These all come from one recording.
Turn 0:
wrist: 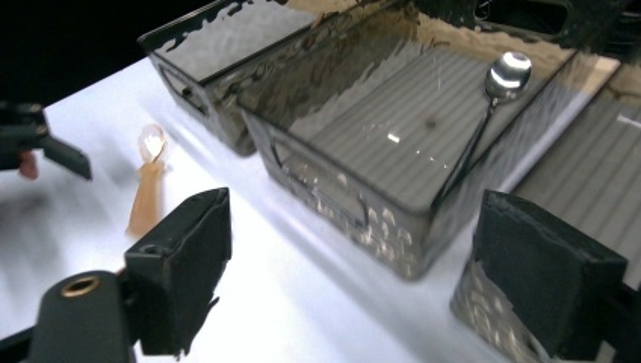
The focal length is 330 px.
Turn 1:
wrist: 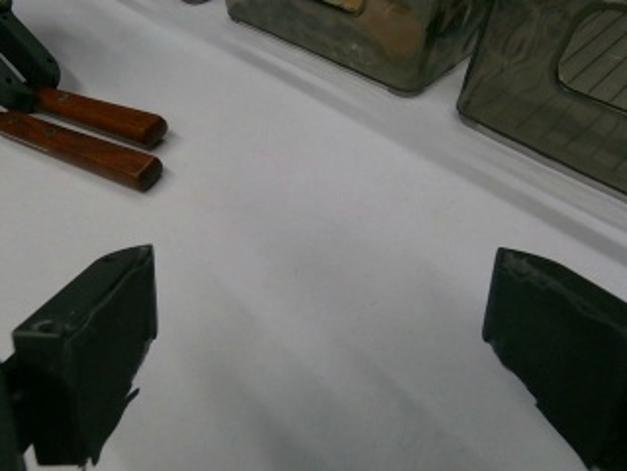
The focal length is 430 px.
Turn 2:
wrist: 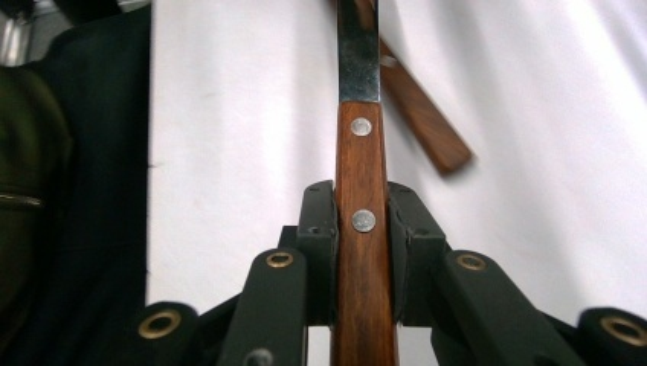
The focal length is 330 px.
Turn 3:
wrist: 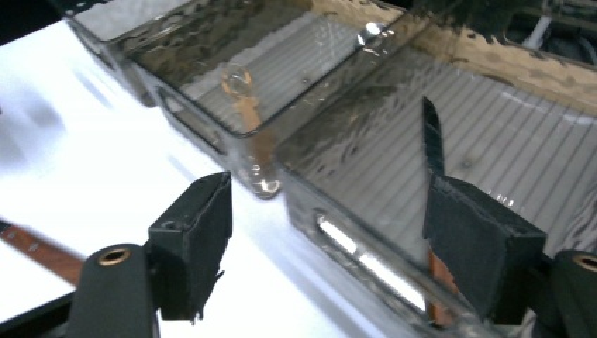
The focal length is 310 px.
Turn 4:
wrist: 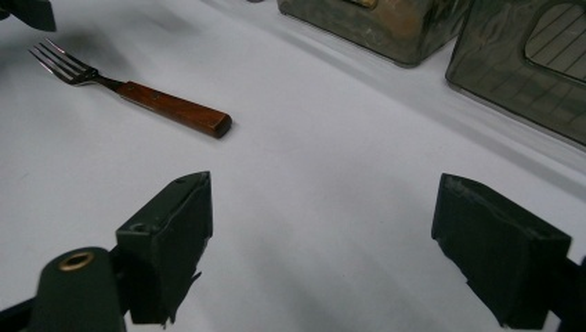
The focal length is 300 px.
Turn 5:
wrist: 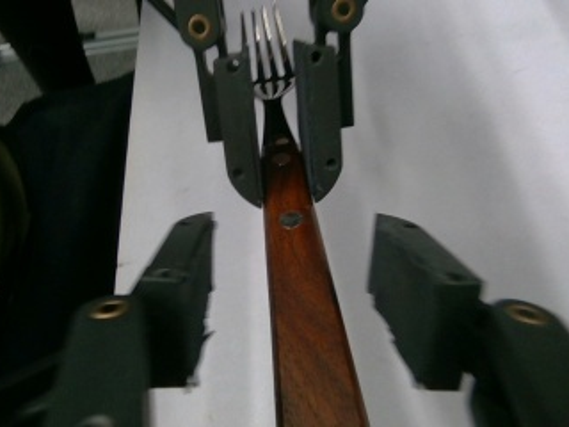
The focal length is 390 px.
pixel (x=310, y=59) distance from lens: 8.4 centimetres.
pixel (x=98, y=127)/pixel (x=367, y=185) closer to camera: Pixel (x=367, y=185).
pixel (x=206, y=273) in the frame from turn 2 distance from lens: 13.9 centimetres.
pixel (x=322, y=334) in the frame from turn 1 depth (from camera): 13.7 centimetres.
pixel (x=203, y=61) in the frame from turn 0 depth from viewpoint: 38.2 centimetres.
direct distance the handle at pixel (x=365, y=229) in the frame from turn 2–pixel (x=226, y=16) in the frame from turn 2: 16.3 centimetres.
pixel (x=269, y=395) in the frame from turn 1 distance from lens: 12.5 centimetres.
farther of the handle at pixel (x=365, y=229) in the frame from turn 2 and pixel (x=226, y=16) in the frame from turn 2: Pixel (x=226, y=16) in the frame from turn 2.
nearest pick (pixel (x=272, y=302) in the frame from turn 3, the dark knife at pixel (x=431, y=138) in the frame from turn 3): Pixel (x=272, y=302) in the frame from turn 3.
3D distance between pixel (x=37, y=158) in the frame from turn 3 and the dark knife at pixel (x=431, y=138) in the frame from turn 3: 37.1 centimetres.
